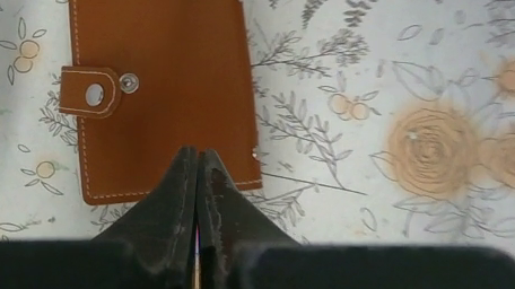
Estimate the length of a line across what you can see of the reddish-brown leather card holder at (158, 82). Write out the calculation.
Physical size ≈ 8.4 cm
Edge pixels: (61, 93), (249, 73)
Size in pixels = √((249 − 61)² + (93 − 73)²) = 189 px
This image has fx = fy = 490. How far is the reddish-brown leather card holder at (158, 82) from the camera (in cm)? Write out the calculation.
Distance from the camera = focal length × physical size ÷ size in pixels = 490 × 8.4 ÷ 189 = 21.8 cm
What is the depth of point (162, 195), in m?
0.102
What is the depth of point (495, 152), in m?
0.226
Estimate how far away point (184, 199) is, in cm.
10.0
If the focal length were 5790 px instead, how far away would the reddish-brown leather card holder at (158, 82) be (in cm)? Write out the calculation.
Distance from the camera = focal length × physical size ÷ size in pixels = 5790 × 8.4 ÷ 189 = 257.3 cm
